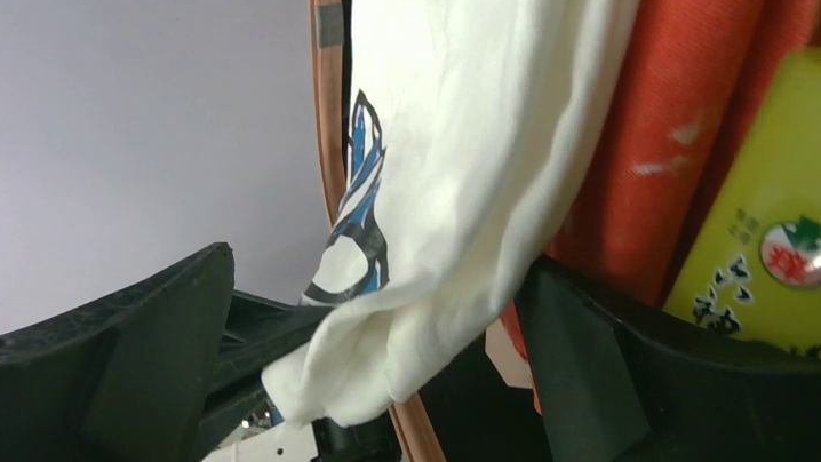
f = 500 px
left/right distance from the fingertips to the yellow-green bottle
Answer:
The left/right gap between the gripper fingers and the yellow-green bottle measures 0.070 metres to the right.
